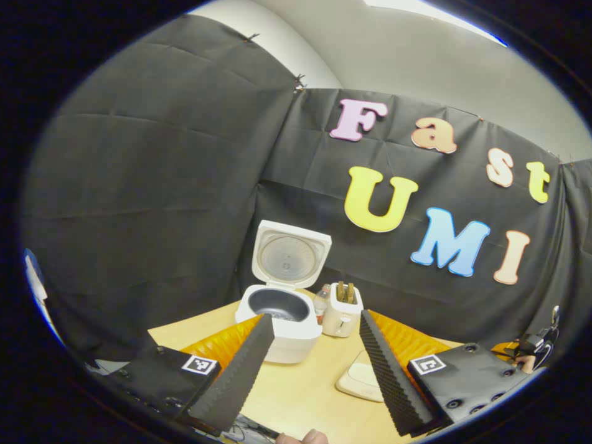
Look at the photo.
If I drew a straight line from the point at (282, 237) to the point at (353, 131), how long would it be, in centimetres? Roughly 89 cm
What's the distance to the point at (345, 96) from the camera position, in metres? Roughly 1.11 m
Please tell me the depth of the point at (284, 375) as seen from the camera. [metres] Roughly 0.45 m
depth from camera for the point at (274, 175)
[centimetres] Roughly 128 cm
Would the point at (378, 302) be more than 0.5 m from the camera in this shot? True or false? True
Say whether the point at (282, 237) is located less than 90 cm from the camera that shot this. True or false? True
